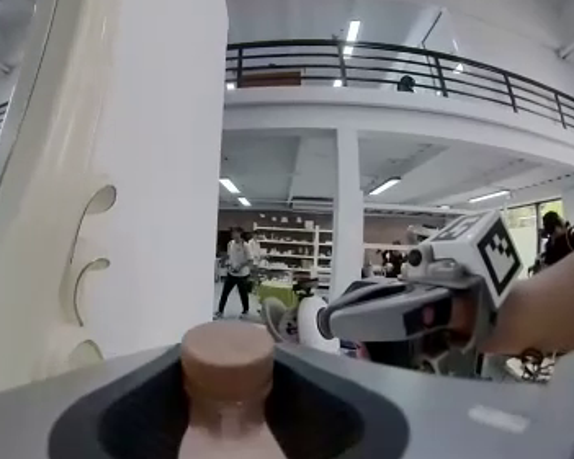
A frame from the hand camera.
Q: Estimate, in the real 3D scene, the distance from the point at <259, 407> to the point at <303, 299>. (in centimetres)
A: 135.9
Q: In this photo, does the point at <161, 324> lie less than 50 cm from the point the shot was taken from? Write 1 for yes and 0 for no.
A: 1
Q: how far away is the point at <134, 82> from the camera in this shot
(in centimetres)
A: 20.1
